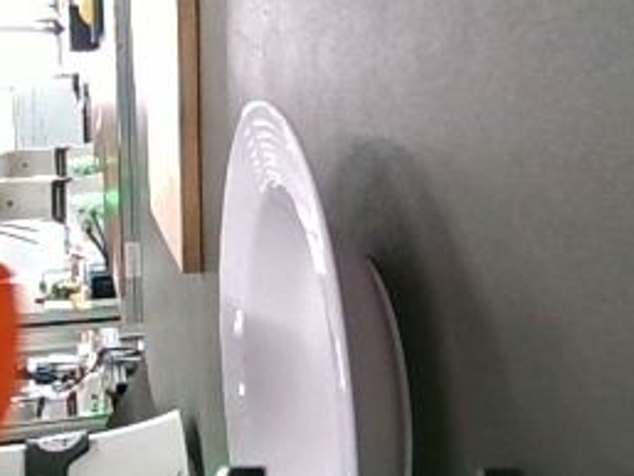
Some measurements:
**Question:** Is pixel (398, 358) more than 5 inches from where the picture was taken? (yes/no)
**Answer:** yes

**Question:** Is pixel (452, 107) more than 20 inches from where the picture was taken? (yes/no)
**Answer:** no

**Question:** Is pixel (215, 247) more than 10 inches from where the picture was taken? (yes/no)
**Answer:** yes

**Question:** Is pixel (588, 72) more than 10 inches from where the picture was taken? (yes/no)
**Answer:** no

**Question:** Is pixel (583, 381) more than 16 inches from where the picture was taken? (yes/no)
**Answer:** no

